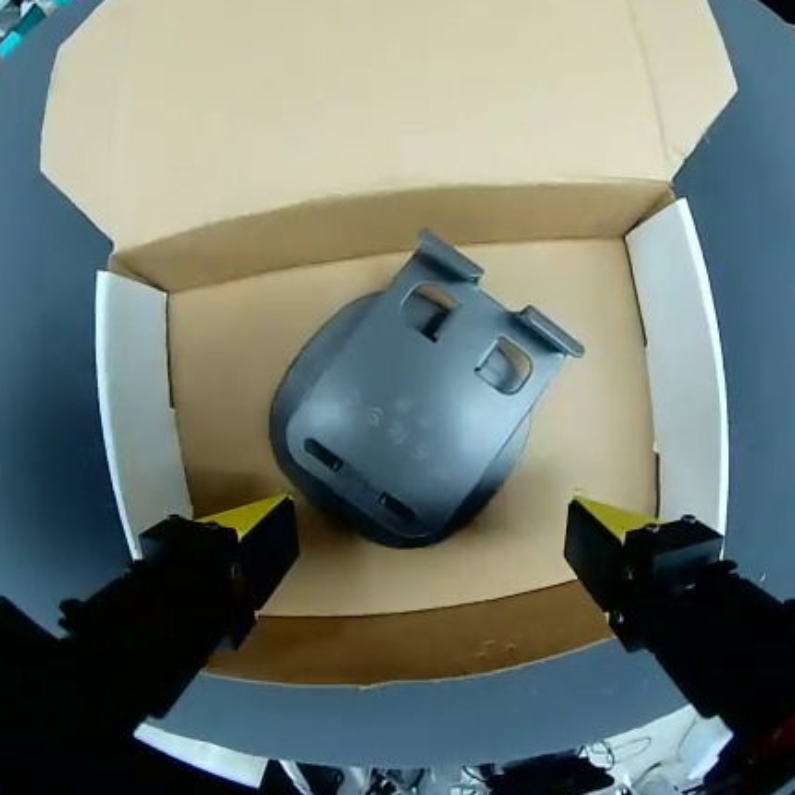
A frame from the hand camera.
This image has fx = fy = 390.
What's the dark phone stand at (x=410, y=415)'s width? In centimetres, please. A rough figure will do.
Looks like 8 centimetres.
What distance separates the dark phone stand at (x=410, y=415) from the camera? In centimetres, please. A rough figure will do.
That's 11 centimetres.
